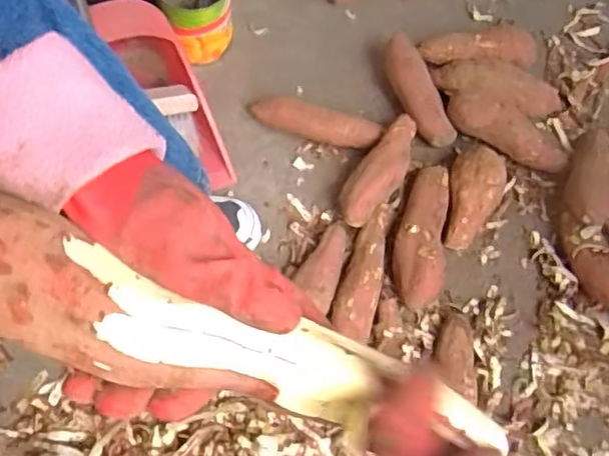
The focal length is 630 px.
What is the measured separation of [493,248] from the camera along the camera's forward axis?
833mm

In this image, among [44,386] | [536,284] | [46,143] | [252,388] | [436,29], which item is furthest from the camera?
[436,29]

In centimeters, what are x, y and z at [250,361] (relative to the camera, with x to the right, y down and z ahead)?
(-2.5, 6.1, 29.1)

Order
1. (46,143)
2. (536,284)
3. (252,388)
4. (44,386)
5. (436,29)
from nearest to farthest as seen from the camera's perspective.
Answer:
(46,143)
(252,388)
(44,386)
(536,284)
(436,29)

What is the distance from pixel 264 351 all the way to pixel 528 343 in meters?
0.59

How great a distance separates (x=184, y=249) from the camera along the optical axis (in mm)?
275

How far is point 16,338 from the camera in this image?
0.884 feet

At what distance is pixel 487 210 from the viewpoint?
2.687ft

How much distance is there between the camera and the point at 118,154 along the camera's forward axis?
283 millimetres

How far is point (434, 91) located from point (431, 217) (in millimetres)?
189

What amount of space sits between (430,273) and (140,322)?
52.4 cm

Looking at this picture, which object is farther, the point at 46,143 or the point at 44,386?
the point at 44,386

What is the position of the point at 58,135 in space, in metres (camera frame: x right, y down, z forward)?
(-0.106, -0.040, 0.274)

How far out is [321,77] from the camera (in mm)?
917

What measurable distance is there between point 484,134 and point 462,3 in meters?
0.26

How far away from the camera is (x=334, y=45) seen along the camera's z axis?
0.95 metres

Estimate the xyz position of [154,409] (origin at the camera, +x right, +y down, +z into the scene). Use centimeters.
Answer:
(-7.2, 8.7, 30.4)

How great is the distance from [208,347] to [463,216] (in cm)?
57.5

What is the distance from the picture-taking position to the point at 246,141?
87.6 cm

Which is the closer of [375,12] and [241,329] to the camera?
[241,329]

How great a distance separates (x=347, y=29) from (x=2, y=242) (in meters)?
0.79

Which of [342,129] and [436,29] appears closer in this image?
[342,129]

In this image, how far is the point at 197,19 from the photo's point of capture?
0.83 m
